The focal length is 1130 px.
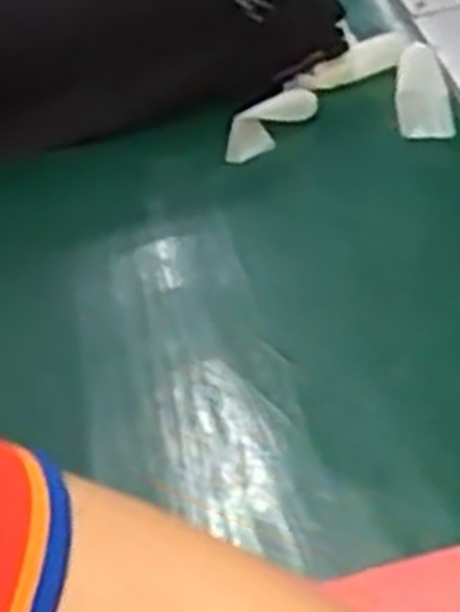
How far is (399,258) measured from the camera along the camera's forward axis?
1.555ft

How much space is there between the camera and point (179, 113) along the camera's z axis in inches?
20.49

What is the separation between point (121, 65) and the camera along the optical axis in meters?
0.521

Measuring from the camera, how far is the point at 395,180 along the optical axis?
0.506 metres

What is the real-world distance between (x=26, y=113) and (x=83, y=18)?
0.053m

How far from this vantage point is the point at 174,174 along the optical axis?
509mm

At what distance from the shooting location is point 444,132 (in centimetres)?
52.0

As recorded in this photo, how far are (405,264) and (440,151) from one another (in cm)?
7.2

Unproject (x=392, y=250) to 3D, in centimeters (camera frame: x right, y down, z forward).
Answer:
(6.8, -2.4, 47.7)

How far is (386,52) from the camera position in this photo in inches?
21.65

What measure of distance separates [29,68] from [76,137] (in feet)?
0.124

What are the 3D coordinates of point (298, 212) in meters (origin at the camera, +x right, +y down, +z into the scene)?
(0.030, -0.042, 0.500)

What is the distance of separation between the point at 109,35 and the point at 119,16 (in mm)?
10

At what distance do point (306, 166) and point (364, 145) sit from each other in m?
0.030

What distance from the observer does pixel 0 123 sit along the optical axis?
1.673ft

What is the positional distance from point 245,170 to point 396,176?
0.224ft

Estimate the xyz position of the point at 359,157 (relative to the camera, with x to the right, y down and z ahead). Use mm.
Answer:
(59, -68, 518)

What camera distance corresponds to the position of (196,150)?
515 mm
